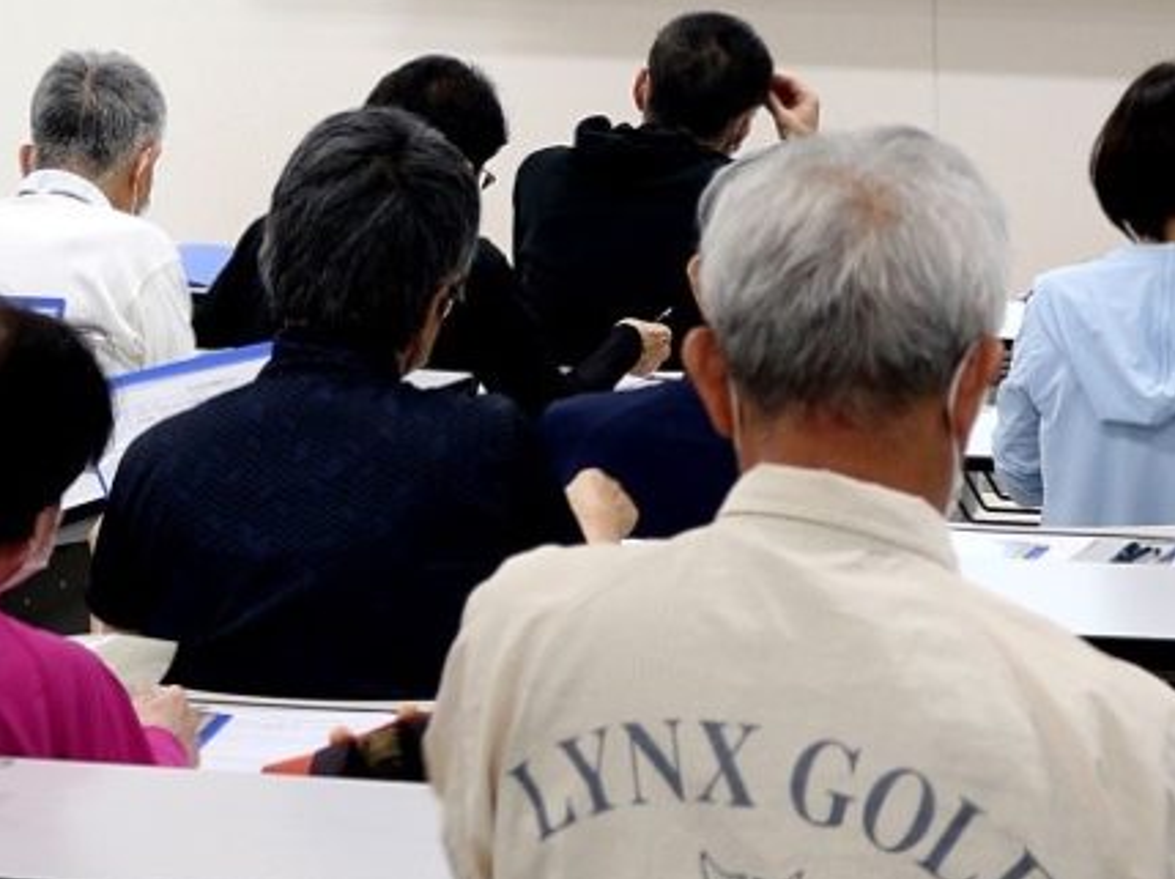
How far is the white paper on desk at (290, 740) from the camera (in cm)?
346.3
